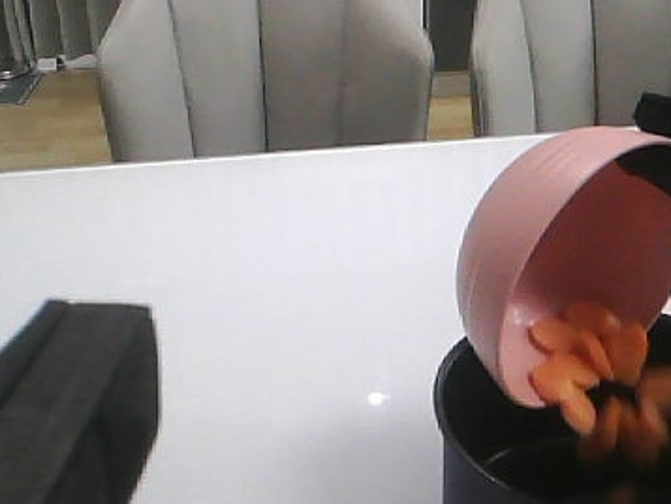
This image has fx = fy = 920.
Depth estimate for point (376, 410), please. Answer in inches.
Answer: 22.5 in
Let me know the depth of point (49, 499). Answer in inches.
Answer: 3.3 in
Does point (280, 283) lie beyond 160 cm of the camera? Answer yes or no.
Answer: no
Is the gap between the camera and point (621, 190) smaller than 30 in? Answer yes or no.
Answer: yes
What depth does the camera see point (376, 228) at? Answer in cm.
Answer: 79.8 cm
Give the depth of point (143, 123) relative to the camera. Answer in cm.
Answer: 130.2 cm
